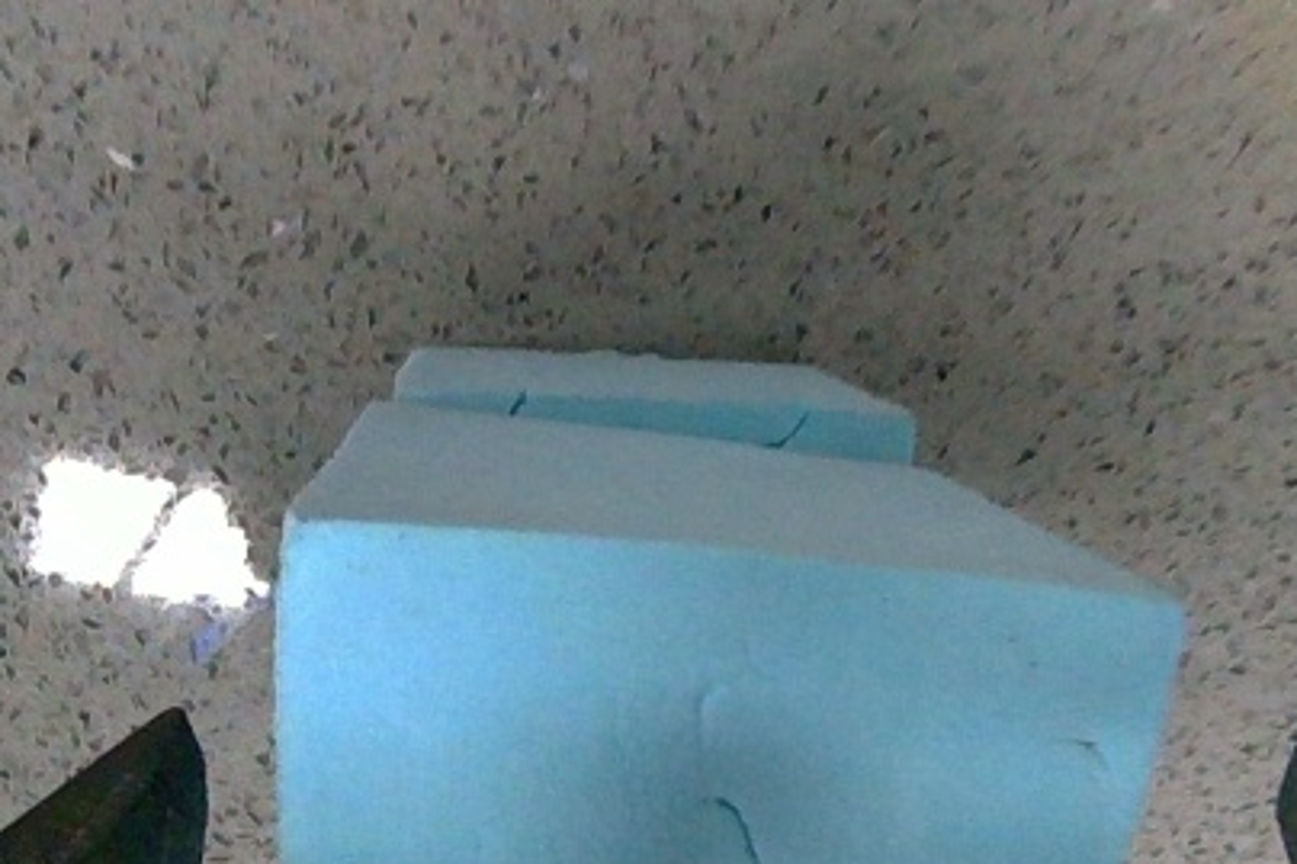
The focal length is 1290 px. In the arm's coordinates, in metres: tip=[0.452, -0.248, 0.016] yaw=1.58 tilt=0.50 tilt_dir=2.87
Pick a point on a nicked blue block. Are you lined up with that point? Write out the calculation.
Nicked blue block: pixel (714, 769)
Spot straight below the gripper: (744, 764)
Offset right in the image ~ -0.006 m
Offset up in the image ~ 0.004 m
Image right, in the arm's axes = (cos(yaw), sin(yaw)) = (cos(1.58), sin(1.58)) = (-0.009, 1.000)
Image up, in the arm's axes = (-sin(yaw), cos(yaw)) = (-1.000, -0.009)
Move = offset right * image right + offset up * image up = -0.006 * (-0.009, 1.000) + 0.004 * (-1.000, -0.009) = (-0.004, -0.006) m
Goal = tip + move = (0.452, -0.248) + (-0.004, -0.006) = (0.448, -0.254) m
Length of the move = sqrt((-0.004)**2 + (-0.006)**2) = 0.007 m
Lined up (within 0.02 m)? 0.007 < 0.02, so yes
